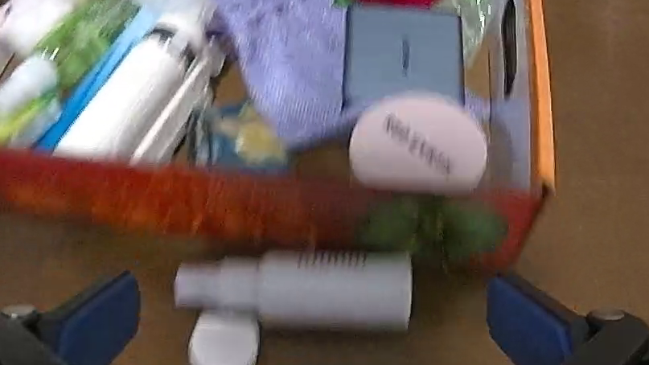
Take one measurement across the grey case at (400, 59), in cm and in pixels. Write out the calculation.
Real size ~ 5.6 cm
Edge pixels: (345, 59), (462, 59)
Size in pixels = 462 - 345 = 117 px
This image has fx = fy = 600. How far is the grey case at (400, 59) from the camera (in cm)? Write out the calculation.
Depth = focal length * real size / size in pixels = 600 * 5.6 / 117 = 28.7 cm
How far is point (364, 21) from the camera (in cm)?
28.6
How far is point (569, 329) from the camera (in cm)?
9.7
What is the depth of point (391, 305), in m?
0.222
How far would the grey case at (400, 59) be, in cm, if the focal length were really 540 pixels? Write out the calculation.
Depth = focal length * real size / size in pixels = 540 * 5.6 / 117 = 25.8 cm
